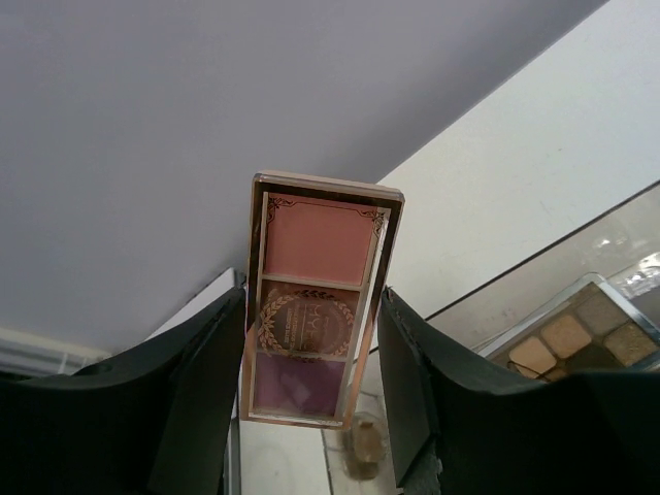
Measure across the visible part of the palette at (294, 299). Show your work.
Actual span ≈ 4.5 cm
Edges: (248, 294), (376, 310)
Apparent span = √((376 - 248)² + (310 - 294)²) = 129 px
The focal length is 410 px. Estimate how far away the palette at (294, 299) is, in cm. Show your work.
Depth = focal length · actual span / apparent span = 410 · 4.5 / 129 = 14.3 cm
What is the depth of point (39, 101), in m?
0.33
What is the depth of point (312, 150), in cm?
41.0
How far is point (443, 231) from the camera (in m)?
0.32
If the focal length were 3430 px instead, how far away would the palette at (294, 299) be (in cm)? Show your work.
Depth = focal length · actual span / apparent span = 3430 · 4.5 / 129 = 119.7 cm
